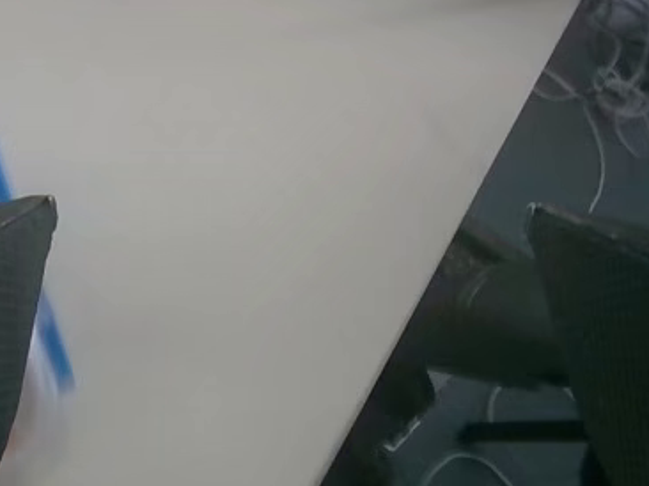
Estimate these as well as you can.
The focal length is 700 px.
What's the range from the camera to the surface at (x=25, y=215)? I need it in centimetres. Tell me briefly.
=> Relative to the camera, the surface at (x=25, y=215) sits at a depth of 8 centimeters.
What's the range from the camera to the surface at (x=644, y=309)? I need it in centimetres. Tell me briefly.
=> Relative to the camera, the surface at (x=644, y=309) sits at a depth of 8 centimeters.
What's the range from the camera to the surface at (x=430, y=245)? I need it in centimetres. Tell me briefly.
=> Relative to the camera, the surface at (x=430, y=245) sits at a depth of 31 centimeters.
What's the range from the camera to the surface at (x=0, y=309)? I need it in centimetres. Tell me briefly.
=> Relative to the camera, the surface at (x=0, y=309) sits at a depth of 8 centimeters.
